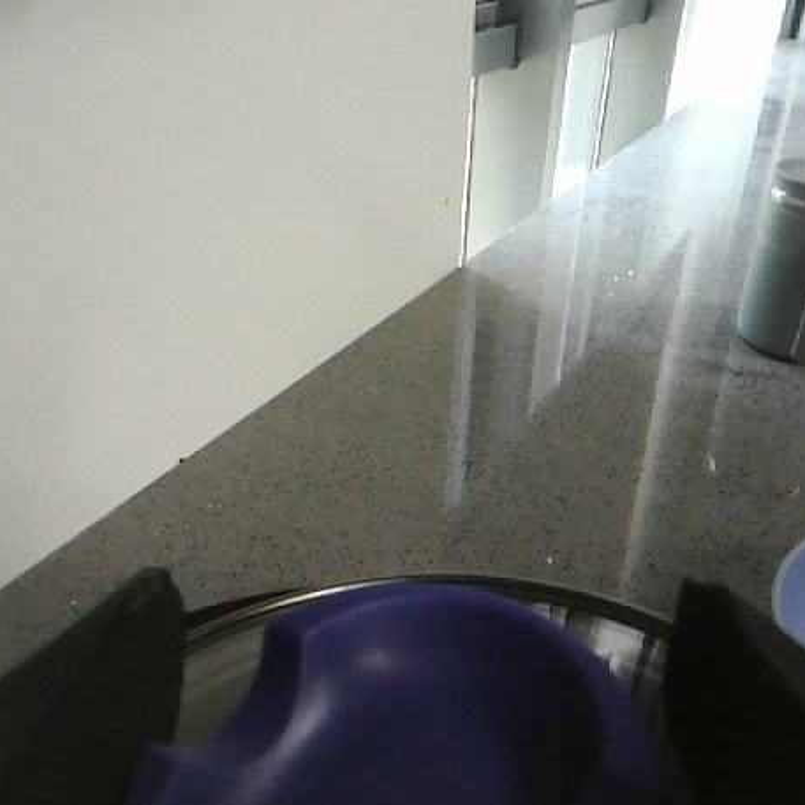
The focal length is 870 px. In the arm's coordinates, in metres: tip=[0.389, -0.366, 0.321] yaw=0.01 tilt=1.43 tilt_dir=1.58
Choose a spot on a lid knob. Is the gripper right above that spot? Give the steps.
Lid knob: at (400, 723)
Where the gripper would land: (431, 639)
Error right in the image ≈ -0.004 m
Error up in the image ≈ -0.010 m
Image right, in the arm's axes = (cos(yaw), sin(yaw)) = (cos(0.01), sin(0.01)) = (1.000, 0.010)
Image up, in the arm's axes = (-sin(yaw), cos(yaw)) = (-0.010, 1.000)
Move = error right × image right + error up × image up = -0.004 × (1.000, 0.010) + (-0.010) × (-0.010, 1.000) = (-0.004, -0.010) m
New position = tip + move = (0.389, -0.366) + (-0.004, -0.010) = (0.385, -0.376) m
Distance to move = √((-0.004)² + (-0.010)²) = 0.011 m
Lined up (within 0.02 m)? 0.011 < 0.02, so yes
